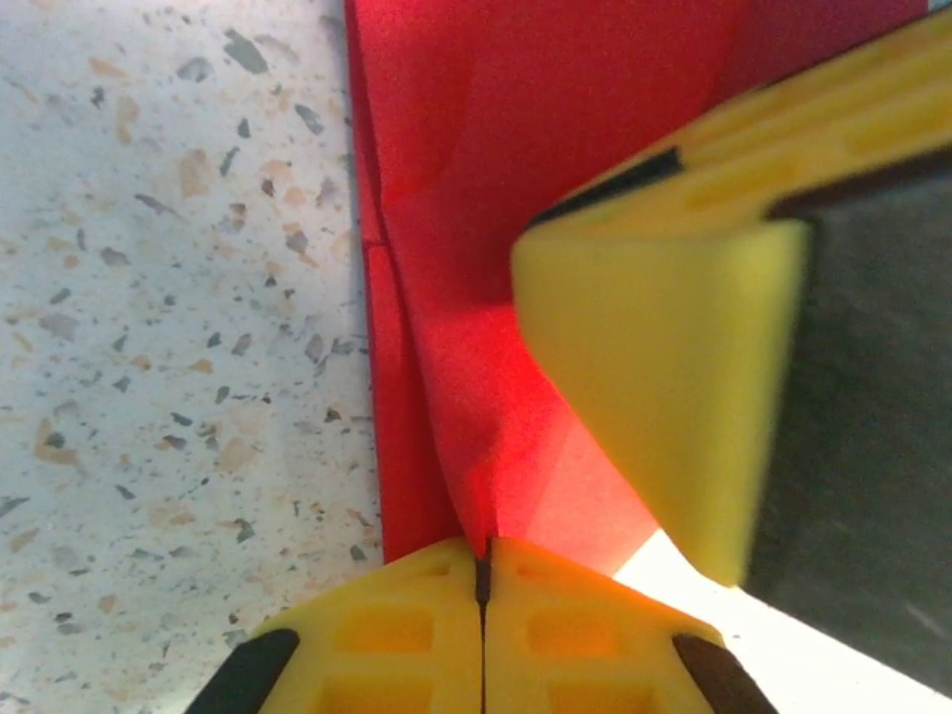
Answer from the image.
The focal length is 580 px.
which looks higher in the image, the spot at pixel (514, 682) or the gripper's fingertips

The gripper's fingertips.

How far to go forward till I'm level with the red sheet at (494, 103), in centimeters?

1.6 centimeters.

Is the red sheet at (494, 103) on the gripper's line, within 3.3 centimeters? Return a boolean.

False

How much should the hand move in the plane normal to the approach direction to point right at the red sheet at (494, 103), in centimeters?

Right 0.1 centimeters, up 6.8 centimeters.

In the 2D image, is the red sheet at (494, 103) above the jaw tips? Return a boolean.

True.

